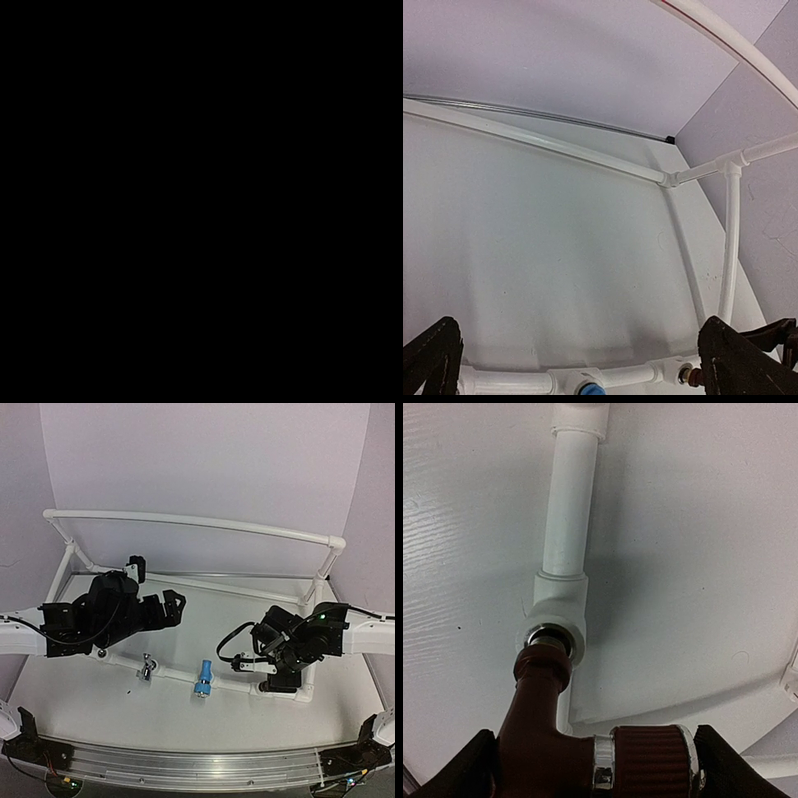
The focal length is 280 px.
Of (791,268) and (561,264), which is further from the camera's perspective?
(791,268)

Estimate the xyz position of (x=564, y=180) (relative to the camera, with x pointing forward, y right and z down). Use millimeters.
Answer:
(511, -67, -31)

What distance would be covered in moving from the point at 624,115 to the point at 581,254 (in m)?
0.450

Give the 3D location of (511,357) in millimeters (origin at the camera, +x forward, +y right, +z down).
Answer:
(287, -104, 193)

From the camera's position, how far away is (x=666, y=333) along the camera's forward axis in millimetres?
417

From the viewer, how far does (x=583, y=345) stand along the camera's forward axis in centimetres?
34.3

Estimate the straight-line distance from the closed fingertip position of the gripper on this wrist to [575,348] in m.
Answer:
0.284

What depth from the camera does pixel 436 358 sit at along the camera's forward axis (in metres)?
0.070

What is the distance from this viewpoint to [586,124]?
0.681 metres

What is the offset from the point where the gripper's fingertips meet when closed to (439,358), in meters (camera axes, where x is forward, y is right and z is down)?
(-0.022, -0.047, 0.004)

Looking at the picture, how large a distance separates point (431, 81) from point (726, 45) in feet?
1.749

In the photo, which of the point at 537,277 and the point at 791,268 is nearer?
the point at 537,277

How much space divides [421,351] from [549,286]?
320mm

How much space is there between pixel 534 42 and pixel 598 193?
0.326 metres

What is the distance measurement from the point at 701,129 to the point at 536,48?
1.763 ft

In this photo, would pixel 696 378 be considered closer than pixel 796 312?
Yes

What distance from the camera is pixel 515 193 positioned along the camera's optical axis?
1.440 feet

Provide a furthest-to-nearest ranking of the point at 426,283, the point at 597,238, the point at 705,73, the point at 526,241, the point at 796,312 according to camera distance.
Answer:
the point at 705,73, the point at 796,312, the point at 597,238, the point at 526,241, the point at 426,283

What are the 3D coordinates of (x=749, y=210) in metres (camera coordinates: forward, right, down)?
(0.663, 0.391, 0.034)

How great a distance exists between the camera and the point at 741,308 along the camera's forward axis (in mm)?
546

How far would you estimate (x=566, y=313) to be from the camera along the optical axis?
1.184ft

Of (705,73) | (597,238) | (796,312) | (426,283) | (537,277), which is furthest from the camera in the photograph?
(705,73)

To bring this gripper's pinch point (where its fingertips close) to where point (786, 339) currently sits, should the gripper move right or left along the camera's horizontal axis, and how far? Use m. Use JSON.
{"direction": "right", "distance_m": 0.202}

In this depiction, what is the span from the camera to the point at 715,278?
562mm

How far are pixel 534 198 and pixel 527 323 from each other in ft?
0.670

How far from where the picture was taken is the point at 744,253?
668 mm

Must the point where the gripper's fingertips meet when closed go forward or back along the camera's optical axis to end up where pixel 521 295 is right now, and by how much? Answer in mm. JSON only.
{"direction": "forward", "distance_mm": 249}
